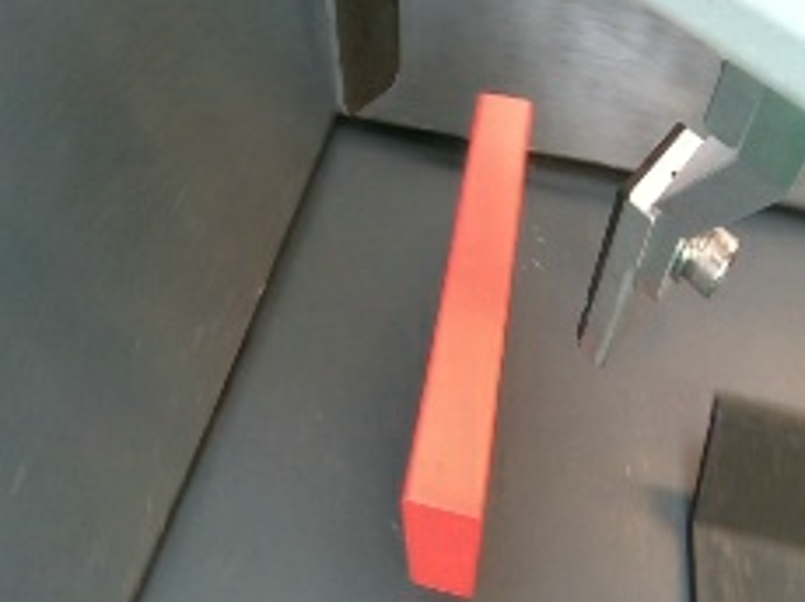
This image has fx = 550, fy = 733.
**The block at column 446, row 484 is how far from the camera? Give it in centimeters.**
16.6cm.

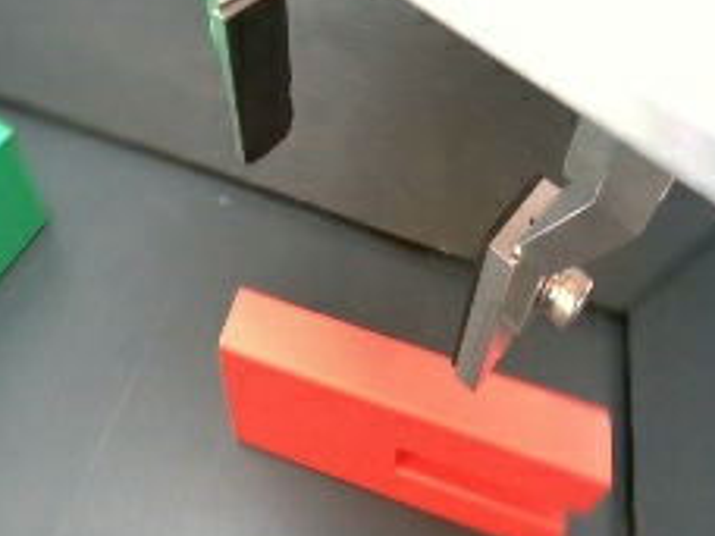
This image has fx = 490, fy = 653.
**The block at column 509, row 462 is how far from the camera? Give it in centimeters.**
18.1cm.

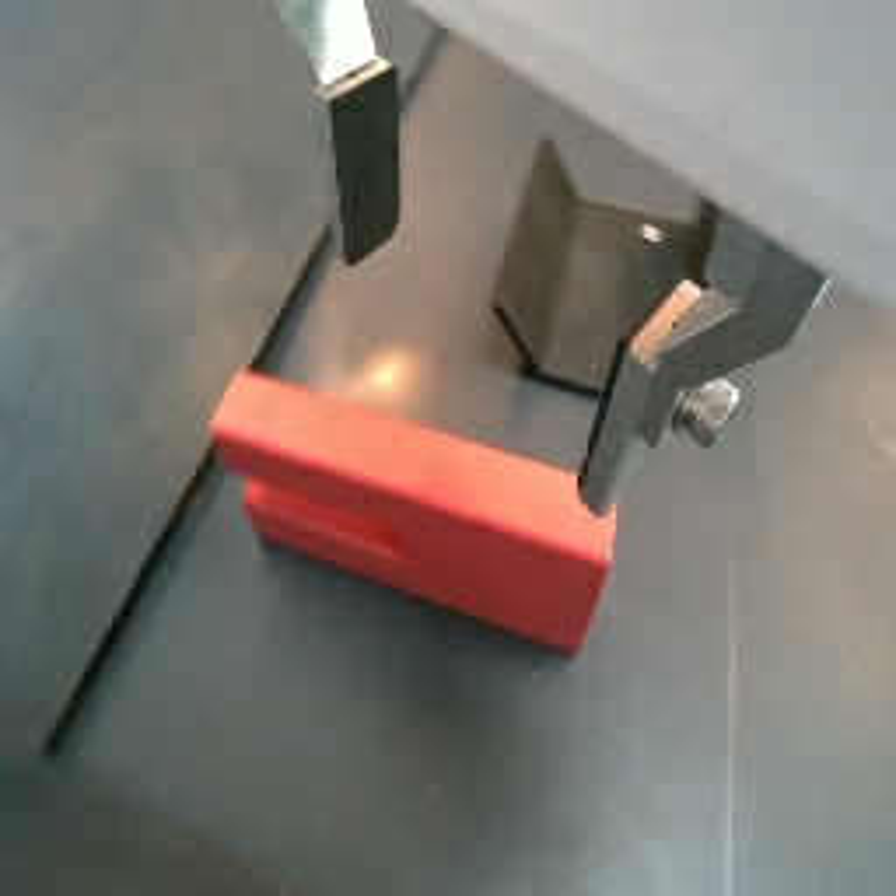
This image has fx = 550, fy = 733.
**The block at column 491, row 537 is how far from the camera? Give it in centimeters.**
19.0cm.

